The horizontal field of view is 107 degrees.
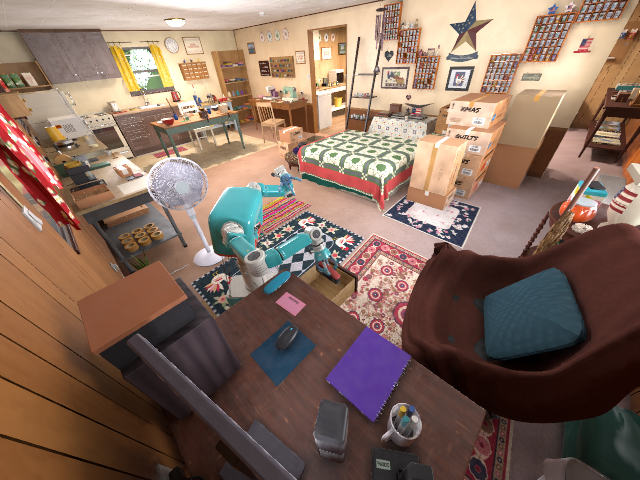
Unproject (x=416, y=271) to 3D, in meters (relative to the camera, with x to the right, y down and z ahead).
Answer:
(0.913, 0.298, 2.246)

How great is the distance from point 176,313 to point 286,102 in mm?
6106

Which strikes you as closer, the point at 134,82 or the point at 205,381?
the point at 205,381

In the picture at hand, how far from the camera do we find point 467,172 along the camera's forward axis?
3.042 meters

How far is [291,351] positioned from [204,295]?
1.562m

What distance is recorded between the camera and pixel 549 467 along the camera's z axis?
1.003 m

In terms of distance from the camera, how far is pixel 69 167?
2308mm

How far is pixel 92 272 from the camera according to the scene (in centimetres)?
129.5

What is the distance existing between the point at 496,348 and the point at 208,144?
6809mm

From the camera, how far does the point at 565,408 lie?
0.883 metres

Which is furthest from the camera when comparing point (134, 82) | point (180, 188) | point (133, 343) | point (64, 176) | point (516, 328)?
point (134, 82)

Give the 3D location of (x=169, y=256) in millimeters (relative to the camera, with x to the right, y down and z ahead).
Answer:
(-1678, 184, 2646)

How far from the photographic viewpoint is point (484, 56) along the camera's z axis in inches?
131.61

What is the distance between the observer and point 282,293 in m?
1.160

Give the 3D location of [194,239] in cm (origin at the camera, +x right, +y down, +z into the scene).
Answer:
(-151.7, -0.6, 286.9)

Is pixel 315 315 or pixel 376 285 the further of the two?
pixel 376 285

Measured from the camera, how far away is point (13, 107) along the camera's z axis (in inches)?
89.26

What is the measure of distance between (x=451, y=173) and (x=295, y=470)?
117.16 inches

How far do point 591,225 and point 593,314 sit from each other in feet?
3.967

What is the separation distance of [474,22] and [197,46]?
619.1 cm

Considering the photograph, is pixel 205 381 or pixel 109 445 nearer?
pixel 109 445

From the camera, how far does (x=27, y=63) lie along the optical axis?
4312 mm

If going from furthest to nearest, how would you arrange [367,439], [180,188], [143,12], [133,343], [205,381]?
1. [143,12]
2. [180,188]
3. [205,381]
4. [367,439]
5. [133,343]
